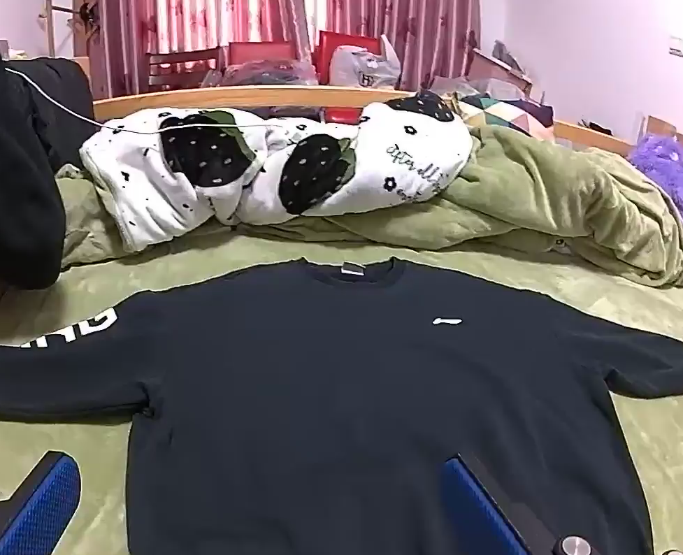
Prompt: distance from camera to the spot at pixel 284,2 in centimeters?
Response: roughly 199.0cm

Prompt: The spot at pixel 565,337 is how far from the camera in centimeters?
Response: roughly 59.0cm

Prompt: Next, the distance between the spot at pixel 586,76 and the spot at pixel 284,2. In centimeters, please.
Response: roughly 158.6cm

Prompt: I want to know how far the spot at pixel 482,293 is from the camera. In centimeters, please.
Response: roughly 68.0cm

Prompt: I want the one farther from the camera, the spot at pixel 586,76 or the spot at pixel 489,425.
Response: the spot at pixel 586,76

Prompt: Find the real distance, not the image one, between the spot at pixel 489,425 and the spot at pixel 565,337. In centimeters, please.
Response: roughly 24.9cm

